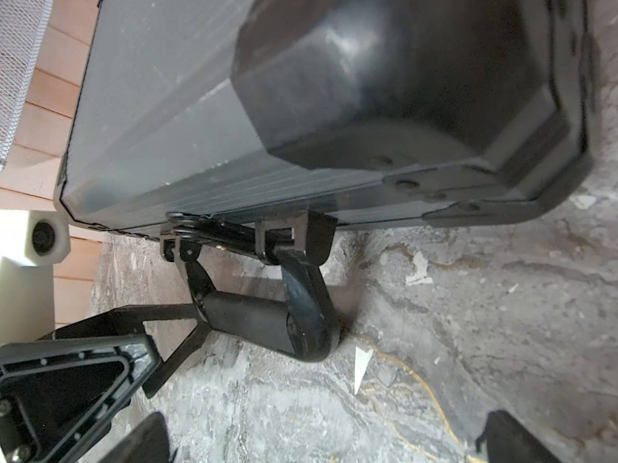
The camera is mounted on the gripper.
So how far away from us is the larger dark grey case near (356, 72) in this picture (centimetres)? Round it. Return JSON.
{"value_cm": 6}
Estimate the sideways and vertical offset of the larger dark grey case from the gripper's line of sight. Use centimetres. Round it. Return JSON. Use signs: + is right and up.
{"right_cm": 0, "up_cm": 8}
